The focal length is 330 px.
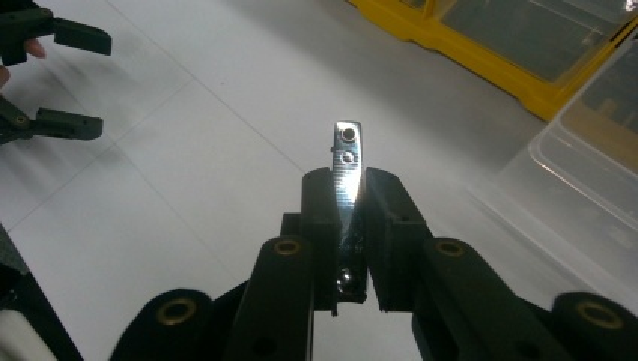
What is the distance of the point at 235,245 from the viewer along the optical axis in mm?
242

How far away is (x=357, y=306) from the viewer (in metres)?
0.219

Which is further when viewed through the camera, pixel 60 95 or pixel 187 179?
pixel 60 95

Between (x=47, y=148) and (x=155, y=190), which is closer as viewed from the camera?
(x=155, y=190)

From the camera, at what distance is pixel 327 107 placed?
27.9 cm

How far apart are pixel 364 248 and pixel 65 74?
1.209 feet

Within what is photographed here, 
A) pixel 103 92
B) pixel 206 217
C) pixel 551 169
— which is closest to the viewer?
pixel 551 169

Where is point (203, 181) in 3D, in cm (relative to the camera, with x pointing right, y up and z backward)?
(-9.3, -0.1, -26.5)

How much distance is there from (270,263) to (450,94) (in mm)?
254

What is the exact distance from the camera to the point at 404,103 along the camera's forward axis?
0.894ft

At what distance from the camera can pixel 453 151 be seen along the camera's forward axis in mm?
252

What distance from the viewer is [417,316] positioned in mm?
75

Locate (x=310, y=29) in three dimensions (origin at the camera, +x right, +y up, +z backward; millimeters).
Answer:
(-7, 145, -313)

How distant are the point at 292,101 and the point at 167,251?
0.517 ft

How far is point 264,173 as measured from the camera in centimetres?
26.2

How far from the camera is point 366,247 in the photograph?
0.094 m

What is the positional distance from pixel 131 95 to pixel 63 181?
95 millimetres
